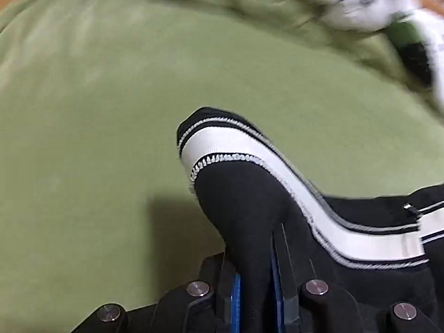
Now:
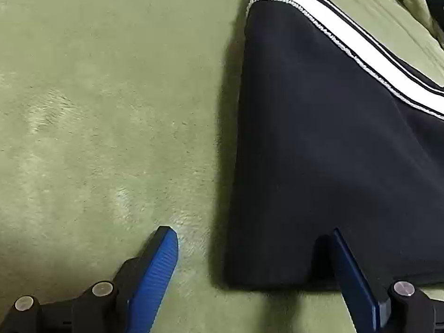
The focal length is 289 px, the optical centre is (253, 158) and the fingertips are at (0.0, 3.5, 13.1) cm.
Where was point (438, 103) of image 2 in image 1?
[388, 248]
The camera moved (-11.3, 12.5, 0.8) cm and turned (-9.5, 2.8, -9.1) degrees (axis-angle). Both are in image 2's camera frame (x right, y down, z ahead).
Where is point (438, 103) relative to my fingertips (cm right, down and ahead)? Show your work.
In image 1: (388, 248)
Lens distortion: too large to triangulate
Depth ≈ 27.0 cm
Right of the camera ≈ 20.6 cm
Down from the camera ≈ -6.1 cm
Offset = (right, down, depth) - fingertips = (20.6, -6.1, 27.0) - (0.0, 3.5, 13.1) = (20.6, -9.6, 13.9) cm
Is that point where the fingertips would close? no
